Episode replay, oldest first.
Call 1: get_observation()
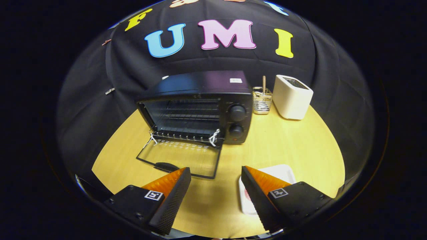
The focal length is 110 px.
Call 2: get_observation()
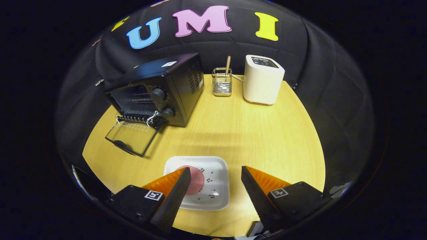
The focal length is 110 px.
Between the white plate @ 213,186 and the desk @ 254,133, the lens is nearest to the white plate.
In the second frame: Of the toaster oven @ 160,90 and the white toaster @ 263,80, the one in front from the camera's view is the toaster oven.
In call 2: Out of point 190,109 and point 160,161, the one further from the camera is point 190,109.
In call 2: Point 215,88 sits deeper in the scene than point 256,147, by 0.142 m.
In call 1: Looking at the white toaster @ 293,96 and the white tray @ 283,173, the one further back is the white toaster.
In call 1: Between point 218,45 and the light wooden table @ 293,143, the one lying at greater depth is point 218,45.
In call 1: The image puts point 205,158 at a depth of 0.313 m.
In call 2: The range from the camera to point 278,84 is 0.299 m.
